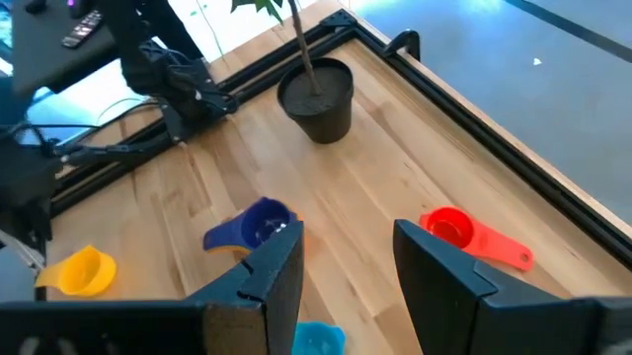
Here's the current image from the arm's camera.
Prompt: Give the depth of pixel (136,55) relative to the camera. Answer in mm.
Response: I'd estimate 492 millimetres.

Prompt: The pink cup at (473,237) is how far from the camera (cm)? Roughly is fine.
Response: The depth is 39 centimetres.

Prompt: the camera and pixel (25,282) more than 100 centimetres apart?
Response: No.

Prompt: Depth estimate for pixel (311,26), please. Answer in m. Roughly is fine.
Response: It's about 0.72 metres away.

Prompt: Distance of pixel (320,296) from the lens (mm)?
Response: Close to 428 millimetres.

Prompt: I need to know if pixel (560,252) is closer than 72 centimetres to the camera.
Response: Yes.

